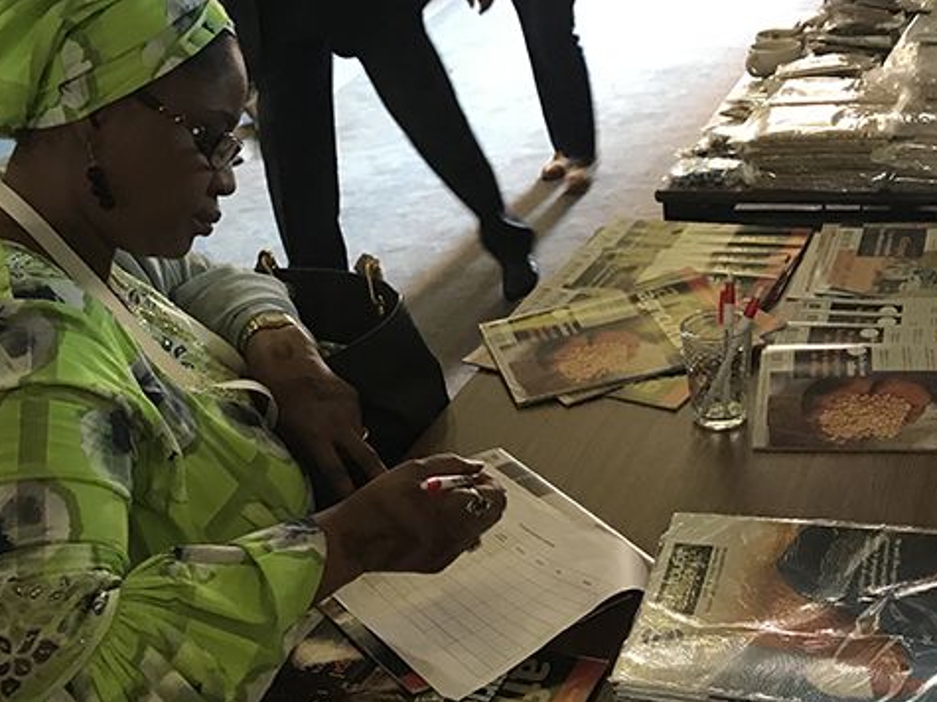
In terms of distance from the camera, by what margin does the black handbag at pixel x=369, y=348 exceed the white notepad page at pixel x=502, y=586? In m, please.
Answer:
about 0.22 metres
what is distance of the plastic-wrapped package at pixel x=849, y=643 to the camera
In m, please.
Answer:
about 1.25 metres
What's the camera's distance to point x=46, y=137? In m, please.
Answer:
about 1.32 metres
Distance between the white notepad page at pixel x=502, y=586 and the plastic-wrapped package at pixel x=849, y=643 please
In m, please.
Answer:
about 0.27 metres
How far is point x=468, y=657 from me, looking through this camera? In m, please.
Answer:
about 1.32 metres
